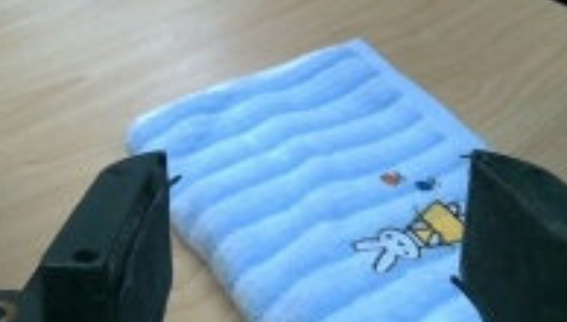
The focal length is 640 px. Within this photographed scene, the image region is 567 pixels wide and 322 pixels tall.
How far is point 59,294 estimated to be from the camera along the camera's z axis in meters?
0.069

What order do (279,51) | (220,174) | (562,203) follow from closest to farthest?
(562,203) → (220,174) → (279,51)

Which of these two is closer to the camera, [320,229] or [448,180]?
[320,229]

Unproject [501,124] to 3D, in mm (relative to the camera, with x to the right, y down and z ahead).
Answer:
(120, -20, 358)

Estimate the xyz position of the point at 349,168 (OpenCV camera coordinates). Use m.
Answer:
(0.030, 0.003, 0.300)

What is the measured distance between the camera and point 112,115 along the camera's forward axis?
1.129 ft

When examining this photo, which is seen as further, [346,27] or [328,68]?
[346,27]

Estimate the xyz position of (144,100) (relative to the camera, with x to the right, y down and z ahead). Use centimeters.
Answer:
(-7.9, -3.4, 35.5)

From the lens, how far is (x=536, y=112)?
36.7cm

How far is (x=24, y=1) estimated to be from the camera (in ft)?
1.405

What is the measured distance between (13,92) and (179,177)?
0.135 m

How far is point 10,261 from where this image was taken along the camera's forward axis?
0.886ft

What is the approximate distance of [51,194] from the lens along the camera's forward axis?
0.983 ft

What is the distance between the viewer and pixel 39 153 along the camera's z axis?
319 mm

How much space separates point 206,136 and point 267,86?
0.052 metres

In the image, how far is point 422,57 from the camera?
40.2 centimetres

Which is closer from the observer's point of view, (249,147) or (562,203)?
(562,203)

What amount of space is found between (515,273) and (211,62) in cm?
31.7

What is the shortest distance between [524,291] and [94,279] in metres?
0.055

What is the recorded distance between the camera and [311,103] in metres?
0.339

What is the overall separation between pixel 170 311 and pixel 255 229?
1.90 inches

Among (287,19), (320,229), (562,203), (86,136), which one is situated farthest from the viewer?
(287,19)

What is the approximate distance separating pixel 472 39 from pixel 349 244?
0.216 metres
